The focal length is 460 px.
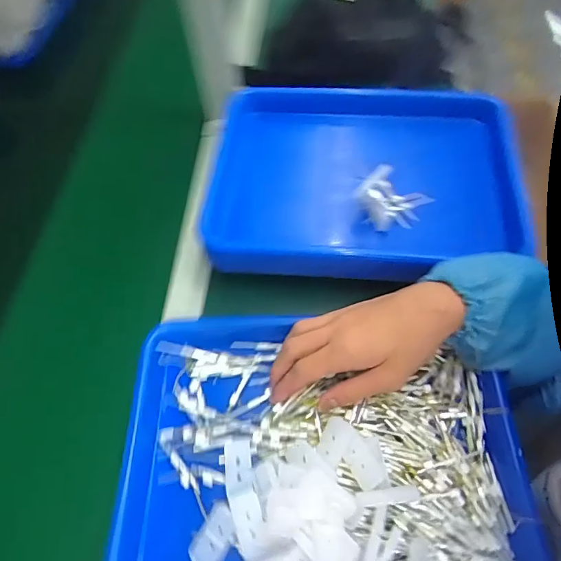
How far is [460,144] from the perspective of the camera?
540mm

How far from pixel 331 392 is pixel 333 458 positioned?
0.053m

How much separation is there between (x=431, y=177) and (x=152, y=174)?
352 mm

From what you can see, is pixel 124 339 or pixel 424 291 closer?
pixel 424 291

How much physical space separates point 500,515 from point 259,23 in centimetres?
118.2

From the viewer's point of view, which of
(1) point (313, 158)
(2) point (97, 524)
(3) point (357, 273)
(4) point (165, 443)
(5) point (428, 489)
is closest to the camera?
(5) point (428, 489)

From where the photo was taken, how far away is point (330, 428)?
0.389 metres

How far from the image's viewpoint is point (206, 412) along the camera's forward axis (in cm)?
42.3

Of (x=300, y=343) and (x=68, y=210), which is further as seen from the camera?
(x=68, y=210)

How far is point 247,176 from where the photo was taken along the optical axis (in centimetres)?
52.7

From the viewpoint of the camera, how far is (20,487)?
62.3cm

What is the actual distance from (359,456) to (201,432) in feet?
0.466

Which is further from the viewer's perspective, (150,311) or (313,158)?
(150,311)

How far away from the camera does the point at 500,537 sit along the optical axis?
362 millimetres

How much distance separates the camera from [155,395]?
0.431 m

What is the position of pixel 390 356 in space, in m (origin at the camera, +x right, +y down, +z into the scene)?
(0.090, 0.062, 0.376)

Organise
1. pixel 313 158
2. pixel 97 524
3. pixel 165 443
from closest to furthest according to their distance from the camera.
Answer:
pixel 165 443, pixel 313 158, pixel 97 524

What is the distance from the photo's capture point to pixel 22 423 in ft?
2.112

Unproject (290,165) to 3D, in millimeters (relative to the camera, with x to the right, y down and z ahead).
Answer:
(12, -137, 544)

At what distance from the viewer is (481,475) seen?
1.248 feet

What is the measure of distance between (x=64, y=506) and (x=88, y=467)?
5.5 centimetres

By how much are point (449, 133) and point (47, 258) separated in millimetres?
545

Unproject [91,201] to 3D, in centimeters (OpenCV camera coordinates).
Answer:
(-24.9, -10.4, 60.3)
